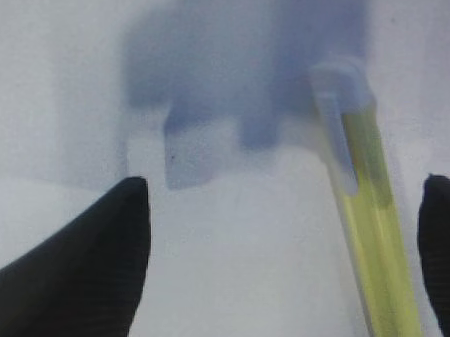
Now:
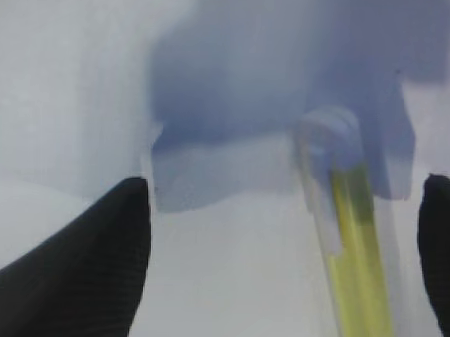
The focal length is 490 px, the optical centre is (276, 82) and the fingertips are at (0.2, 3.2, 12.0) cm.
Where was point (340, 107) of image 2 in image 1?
[344, 55]
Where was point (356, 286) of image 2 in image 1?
[371, 226]
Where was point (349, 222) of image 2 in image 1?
[363, 162]
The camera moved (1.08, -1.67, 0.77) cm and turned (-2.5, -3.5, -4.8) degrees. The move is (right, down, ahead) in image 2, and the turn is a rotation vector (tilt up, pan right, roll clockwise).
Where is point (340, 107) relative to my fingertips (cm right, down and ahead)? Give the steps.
In image 1: (344, 55)
Lens distortion: small
With the camera's turn undone = (344, 55) rotated by (2.5, 3.5, 4.8) degrees = (378, 40)
Parallax in y = 40 - 107 = -67 px
Pixels from centre = 40 - 82 = -42 px
Depth = (focal length × move down - pixels from centre × move ahead) / parallax = (490 × (-1.67) - (-42) × 0.77) / (-67) = (-818.3 - (-32.34)) / (-67) = -785.96 / (-67) = 11.7 cm
Right of the camera = (x - centre x) × depth / focal length = (340 - 276) × 11.7 / 490 = 1.5 cm
Down from the camera = (y - centre y) × depth / focal length = (107 - 82) × 11.7 / 490 = 0.6 cm
From the fingertips = (right, down, depth) - fingertips = (1.5, 0.6, 11.7) - (0.2, 3.2, 12.0) = (1.3, -2.6, -0.3) cm
Would closing now pinch that exact spot? no
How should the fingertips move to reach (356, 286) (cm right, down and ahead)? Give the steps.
In image 1: (371, 226)
Lens distortion: small
With the camera's turn undone = (371, 226) rotated by (2.5, 3.5, 4.8) degrees = (389, 213)
Parallax in y = 213 - 286 = -73 px
Pixels from centre = 213 - 82 = 131 px
Depth = (focal length × move down - pixels from centre × move ahead) / parallax = (490 × (-1.67) - 131 × 0.77) / (-73) = (-818.3 - 100.87) / (-73) = -919.17 / (-73) = 12.6 cm
Right of the camera = (x - centre x) × depth / focal length = (356 - 276) × 12.6 / 490 = 2.1 cm
Down from the camera = (y - centre y) × depth / focal length = (286 - 82) × 12.6 / 490 = 5.2 cm
From the fingertips = (right, down, depth) - fingertips = (2.1, 5.2, 12.6) - (0.2, 3.2, 12.0) = (1.9, 2.0, 0.6) cm
Would closing now pinch that exact spot? no
